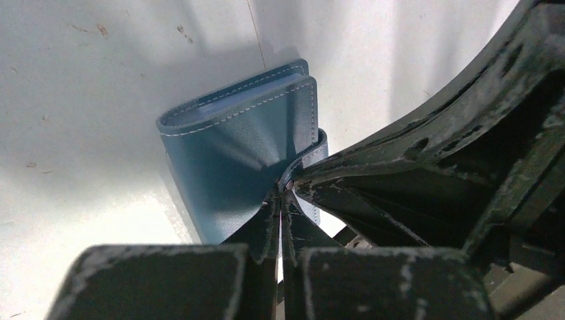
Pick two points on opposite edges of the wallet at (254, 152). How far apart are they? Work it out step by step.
Physical span ≈ 7.3 cm
Edge pixels: (175, 182), (318, 129)
Span in the image = √((318 − 175)² + (182 − 129)²) = 153 px
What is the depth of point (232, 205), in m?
0.133
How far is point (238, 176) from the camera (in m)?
0.128
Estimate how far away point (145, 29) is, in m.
0.098
